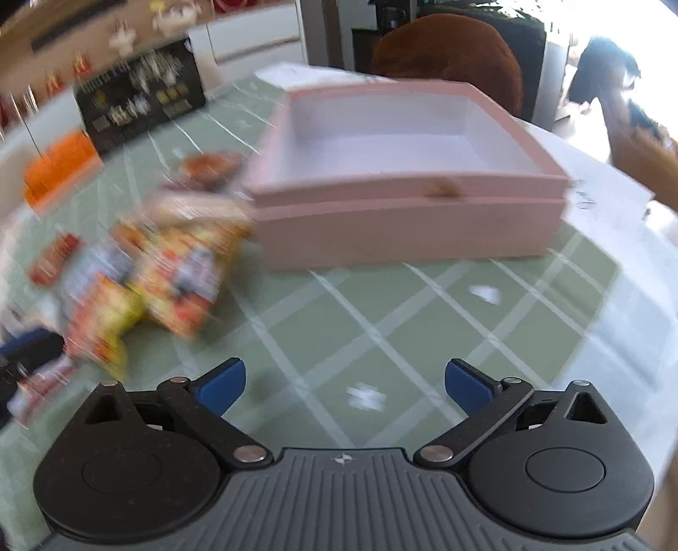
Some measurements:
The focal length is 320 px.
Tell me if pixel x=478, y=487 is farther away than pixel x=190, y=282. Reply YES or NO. NO
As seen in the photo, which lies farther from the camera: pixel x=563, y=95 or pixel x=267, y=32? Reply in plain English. Pixel x=563, y=95 is further.
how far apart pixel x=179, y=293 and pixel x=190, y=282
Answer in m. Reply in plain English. Looks like 0.010 m.
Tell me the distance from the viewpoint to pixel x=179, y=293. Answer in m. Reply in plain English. About 0.169 m from the camera.
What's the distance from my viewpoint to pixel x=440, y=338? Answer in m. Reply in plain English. Estimated at 0.170 m.
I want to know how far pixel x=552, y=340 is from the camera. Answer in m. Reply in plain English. Roughly 0.160 m.
